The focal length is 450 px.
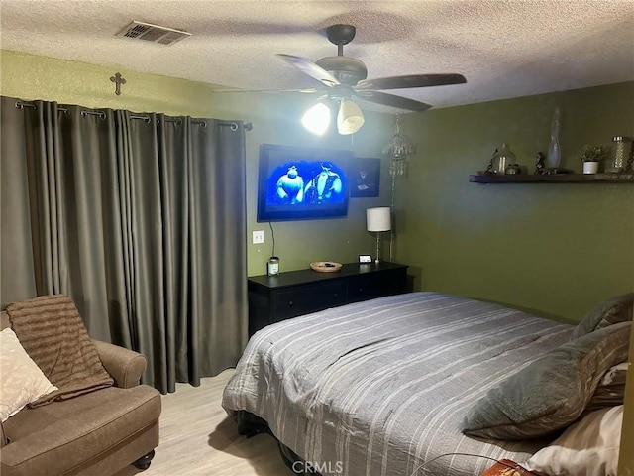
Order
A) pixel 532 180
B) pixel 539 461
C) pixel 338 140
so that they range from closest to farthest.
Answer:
1. pixel 539 461
2. pixel 532 180
3. pixel 338 140

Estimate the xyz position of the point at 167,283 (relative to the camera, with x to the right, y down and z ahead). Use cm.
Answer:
(-112, 34, 339)

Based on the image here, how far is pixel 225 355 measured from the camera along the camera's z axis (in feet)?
12.5

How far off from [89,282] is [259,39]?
1924 mm

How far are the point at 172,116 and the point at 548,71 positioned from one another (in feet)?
8.80

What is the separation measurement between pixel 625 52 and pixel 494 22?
3.32ft

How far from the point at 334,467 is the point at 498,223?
2.90 meters

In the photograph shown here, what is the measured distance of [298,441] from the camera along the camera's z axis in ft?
7.25

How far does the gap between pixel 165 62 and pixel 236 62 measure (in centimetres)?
48

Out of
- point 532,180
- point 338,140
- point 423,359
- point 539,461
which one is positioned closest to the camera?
point 539,461

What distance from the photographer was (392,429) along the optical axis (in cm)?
182

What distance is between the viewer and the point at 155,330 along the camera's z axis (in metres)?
3.42

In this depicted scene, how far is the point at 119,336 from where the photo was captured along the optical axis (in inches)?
128

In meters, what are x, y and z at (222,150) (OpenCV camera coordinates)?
(-0.75, -0.70, 3.60)

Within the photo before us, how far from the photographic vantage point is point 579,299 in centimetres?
366

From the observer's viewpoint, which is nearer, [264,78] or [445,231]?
[264,78]

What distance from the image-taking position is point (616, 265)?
3453 mm

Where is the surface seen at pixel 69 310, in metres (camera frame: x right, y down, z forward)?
(-1.49, 0.44, 2.73)

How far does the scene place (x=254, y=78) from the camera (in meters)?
3.35

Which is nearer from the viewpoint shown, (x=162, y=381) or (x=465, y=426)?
(x=465, y=426)

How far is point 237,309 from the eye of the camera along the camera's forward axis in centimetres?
383

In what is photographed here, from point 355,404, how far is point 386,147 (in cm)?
339

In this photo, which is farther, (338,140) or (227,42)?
(338,140)
